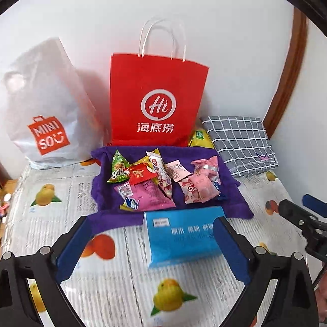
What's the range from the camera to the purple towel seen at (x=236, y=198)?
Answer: It's roughly 0.346 metres from the lens.
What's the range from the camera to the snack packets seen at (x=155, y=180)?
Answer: It's roughly 0.313 metres from the lens.
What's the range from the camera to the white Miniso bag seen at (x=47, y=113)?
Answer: It's roughly 0.240 metres from the lens.
